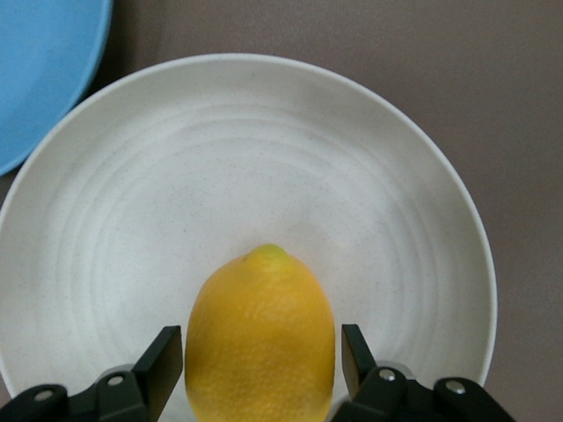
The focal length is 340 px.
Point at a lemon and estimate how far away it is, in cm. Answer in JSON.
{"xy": [260, 338], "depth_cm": 11.9}
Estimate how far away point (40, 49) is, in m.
0.149
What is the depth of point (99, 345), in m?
0.167
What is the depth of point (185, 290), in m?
0.168
